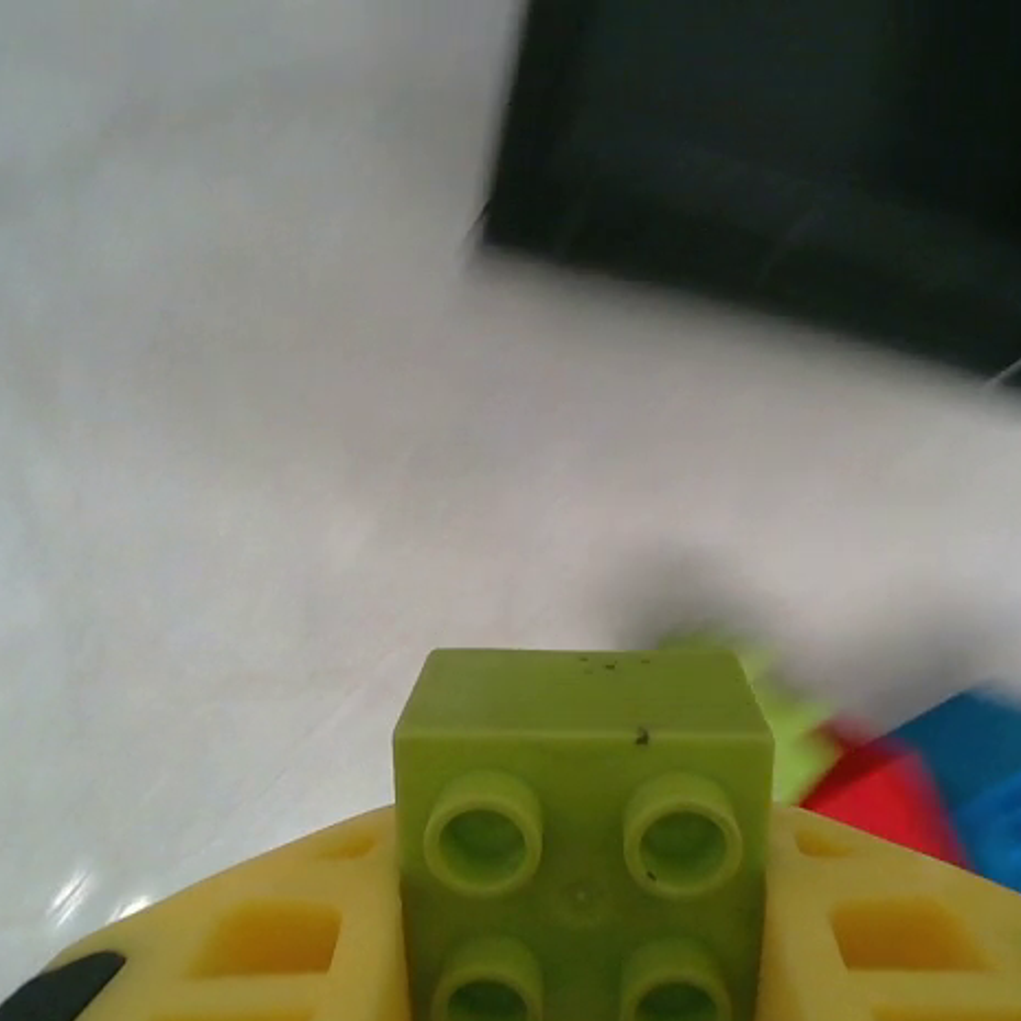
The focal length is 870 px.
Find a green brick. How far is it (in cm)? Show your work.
Location: (585, 791)
Edges: (400, 851), (765, 851)
Size in pixels = 765 − 400 = 365 px
True size ≈ 3.1 cm
Distance from the camera = focal length × true size ÷ size in pixels = 870 × 3.1 ÷ 365 = 7.4 cm
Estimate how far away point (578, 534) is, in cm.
18.6
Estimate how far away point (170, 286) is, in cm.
17.0
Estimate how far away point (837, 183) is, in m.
0.189
